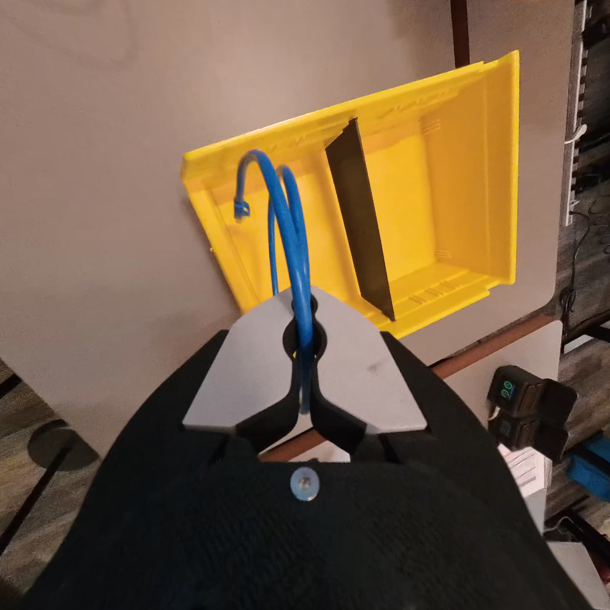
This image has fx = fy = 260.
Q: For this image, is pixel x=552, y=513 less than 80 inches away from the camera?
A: no
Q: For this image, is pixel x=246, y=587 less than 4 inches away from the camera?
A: yes
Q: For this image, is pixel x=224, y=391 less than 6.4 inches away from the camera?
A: yes
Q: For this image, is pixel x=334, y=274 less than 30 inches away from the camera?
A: yes
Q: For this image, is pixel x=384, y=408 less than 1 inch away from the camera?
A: no
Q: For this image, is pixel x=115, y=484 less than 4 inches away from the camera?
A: yes
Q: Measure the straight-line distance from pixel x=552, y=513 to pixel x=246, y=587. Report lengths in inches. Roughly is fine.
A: 160 inches
